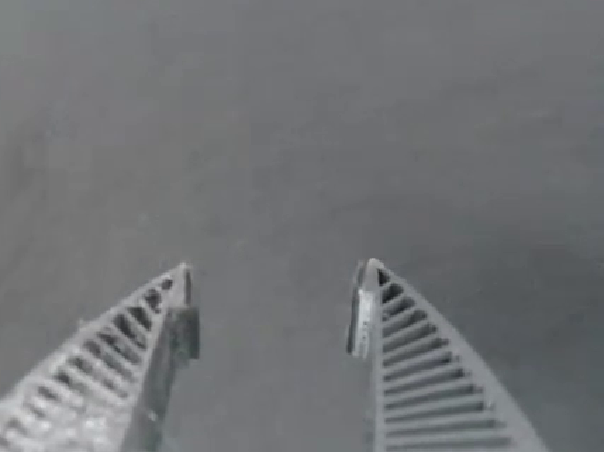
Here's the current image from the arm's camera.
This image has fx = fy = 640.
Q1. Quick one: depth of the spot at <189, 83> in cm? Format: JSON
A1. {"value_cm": 24.2}

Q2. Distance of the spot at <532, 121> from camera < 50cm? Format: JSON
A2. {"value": true}

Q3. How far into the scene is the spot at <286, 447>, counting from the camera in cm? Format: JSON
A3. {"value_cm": 19.1}

